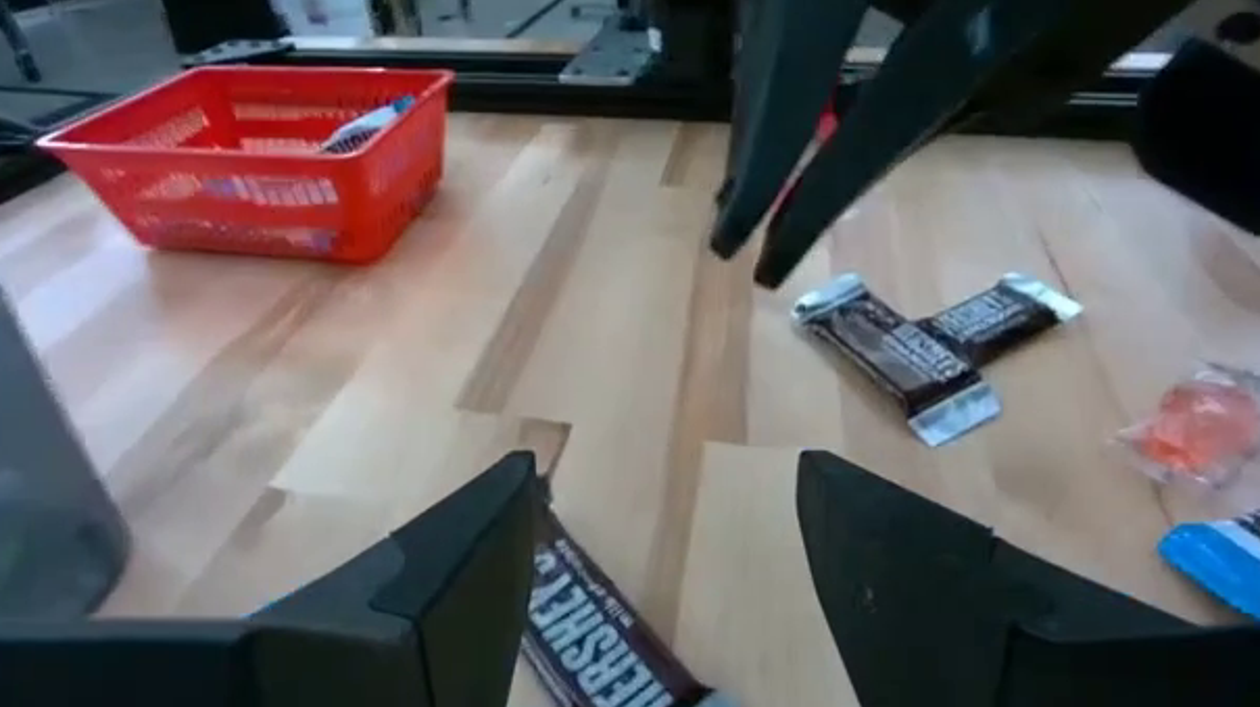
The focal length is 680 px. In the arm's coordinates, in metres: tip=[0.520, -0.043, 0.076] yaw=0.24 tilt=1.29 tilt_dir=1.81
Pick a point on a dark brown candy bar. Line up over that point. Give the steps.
Dark brown candy bar: at (943, 395)
Spot straight below the gripper: (656, 695)
Gap right in the picture ≈ 0.099 m
Gap up in the picture ≈ 0.093 m
Picture right, in the arm's axes = (cos(yaw), sin(yaw)) = (cos(0.24), sin(0.24)) = (0.971, 0.238)
Picture up, in the arm's axes = (-sin(yaw), cos(yaw)) = (-0.238, 0.971)
Move = gap right × picture right + gap up × picture up = 0.099 × (0.971, 0.238) + 0.093 × (-0.238, 0.971) = (0.074, 0.114) m
Goal = tip + move = (0.520, -0.043) + (0.074, 0.114) = (0.594, 0.071) m
Distance to move = √(0.074² + 0.114²) = 0.136 m
Lined up before moving (within 0.02 m)? 0.136 ≥ 0.02, so no
